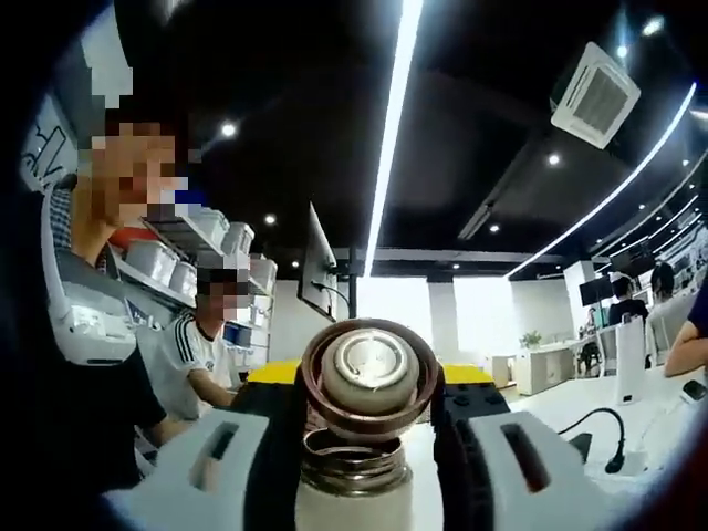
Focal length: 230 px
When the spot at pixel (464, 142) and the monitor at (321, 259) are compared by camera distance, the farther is the spot at pixel (464, 142).
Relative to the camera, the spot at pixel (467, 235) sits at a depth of 3.86m.
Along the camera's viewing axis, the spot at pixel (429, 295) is 4.78m out.
